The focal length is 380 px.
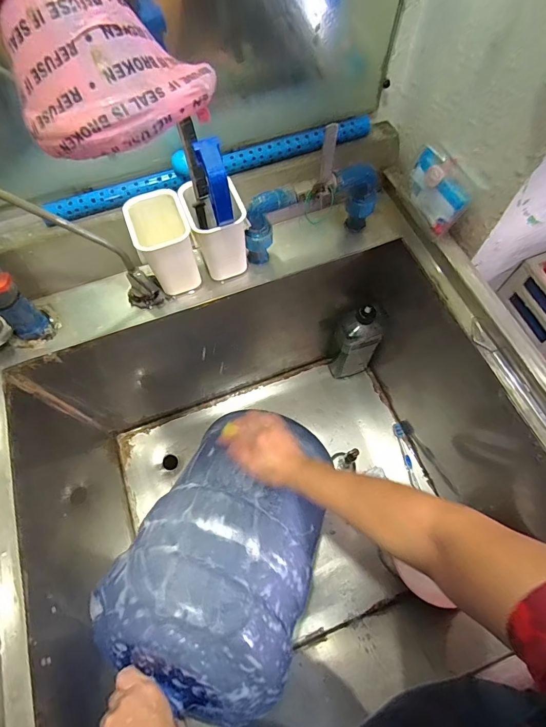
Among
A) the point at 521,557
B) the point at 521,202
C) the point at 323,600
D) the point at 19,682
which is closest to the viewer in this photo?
the point at 521,557

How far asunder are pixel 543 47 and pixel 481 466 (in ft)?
2.23

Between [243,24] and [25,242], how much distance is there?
2.582 feet

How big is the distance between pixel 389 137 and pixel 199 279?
364 mm

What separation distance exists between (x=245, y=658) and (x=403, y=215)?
617mm

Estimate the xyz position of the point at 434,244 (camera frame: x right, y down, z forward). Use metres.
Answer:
(0.235, -0.174, 0.557)

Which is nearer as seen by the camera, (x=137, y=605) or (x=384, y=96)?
(x=137, y=605)

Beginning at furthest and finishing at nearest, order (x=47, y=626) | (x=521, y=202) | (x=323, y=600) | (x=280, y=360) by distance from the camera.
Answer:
(x=280, y=360), (x=323, y=600), (x=521, y=202), (x=47, y=626)

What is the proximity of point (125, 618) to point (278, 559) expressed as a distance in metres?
0.18

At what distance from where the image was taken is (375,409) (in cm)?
86.5

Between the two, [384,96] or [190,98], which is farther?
[384,96]

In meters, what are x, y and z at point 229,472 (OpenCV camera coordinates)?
(-0.063, 0.157, 0.553)

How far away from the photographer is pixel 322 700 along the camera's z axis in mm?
662

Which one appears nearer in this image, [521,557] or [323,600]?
[521,557]

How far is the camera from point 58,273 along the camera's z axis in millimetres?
563

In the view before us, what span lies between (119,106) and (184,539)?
458mm

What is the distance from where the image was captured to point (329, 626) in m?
0.70

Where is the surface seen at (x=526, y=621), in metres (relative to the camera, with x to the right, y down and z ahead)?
(0.151, 0.154, 0.228)

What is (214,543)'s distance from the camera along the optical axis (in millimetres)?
463

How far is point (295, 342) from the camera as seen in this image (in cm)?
90.0

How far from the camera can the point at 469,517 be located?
327 mm

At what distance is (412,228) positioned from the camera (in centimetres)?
58.5

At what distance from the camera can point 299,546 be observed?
518 millimetres
